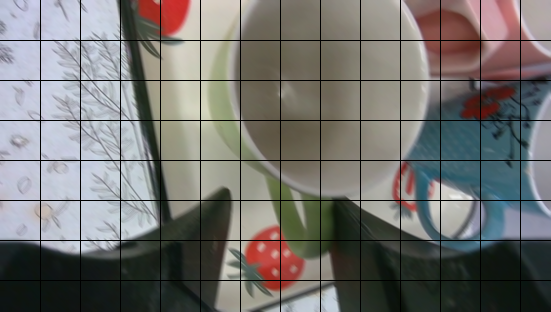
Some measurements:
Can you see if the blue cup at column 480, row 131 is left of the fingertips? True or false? false
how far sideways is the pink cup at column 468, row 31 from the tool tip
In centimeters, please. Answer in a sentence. The TCP must translate sideways to align with the pink cup at column 468, row 31, by 9.3 centimeters to the right.
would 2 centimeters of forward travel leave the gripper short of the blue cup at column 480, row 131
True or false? true
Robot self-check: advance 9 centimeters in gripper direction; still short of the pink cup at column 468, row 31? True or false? false
